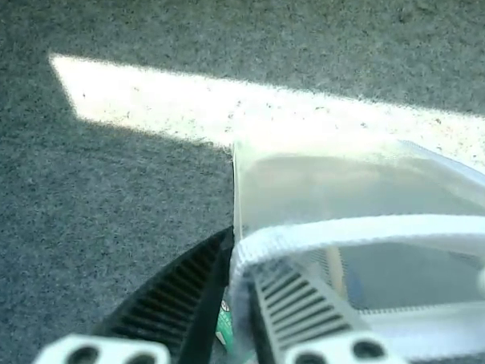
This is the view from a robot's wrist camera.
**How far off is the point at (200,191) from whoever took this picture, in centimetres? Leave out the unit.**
29.4

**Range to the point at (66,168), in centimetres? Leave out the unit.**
29.5

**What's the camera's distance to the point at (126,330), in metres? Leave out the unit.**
0.085

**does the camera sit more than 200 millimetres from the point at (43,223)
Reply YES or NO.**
YES

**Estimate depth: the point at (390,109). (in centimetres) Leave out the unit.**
30.6

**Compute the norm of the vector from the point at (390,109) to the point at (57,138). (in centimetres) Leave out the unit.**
27.7

